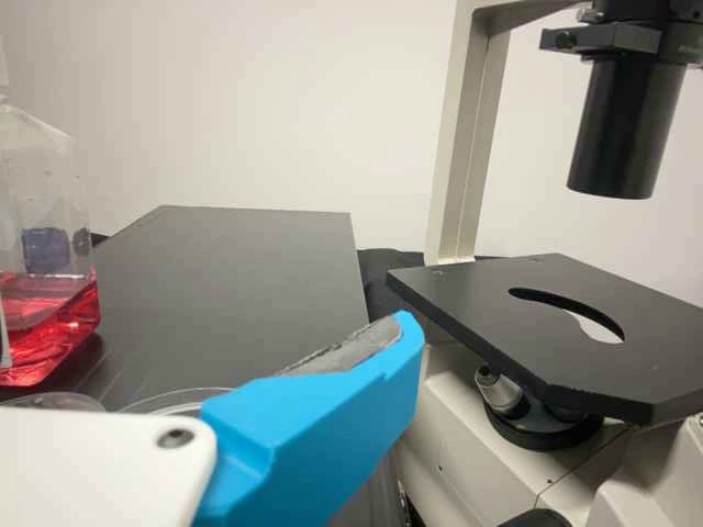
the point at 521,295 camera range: 344 mm
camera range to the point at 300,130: 1005 mm
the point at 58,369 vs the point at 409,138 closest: the point at 58,369
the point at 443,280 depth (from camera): 347 mm
